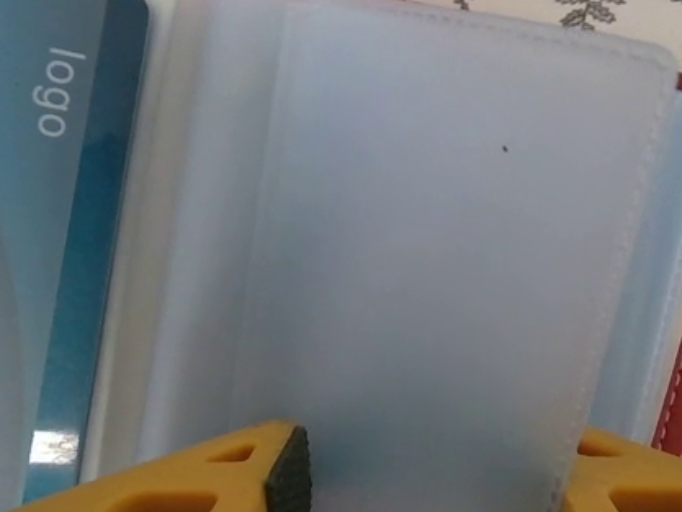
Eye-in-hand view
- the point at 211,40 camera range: 9 cm
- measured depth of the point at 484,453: 8 cm
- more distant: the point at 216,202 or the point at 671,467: the point at 216,202
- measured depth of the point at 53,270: 9 cm
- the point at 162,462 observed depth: 8 cm
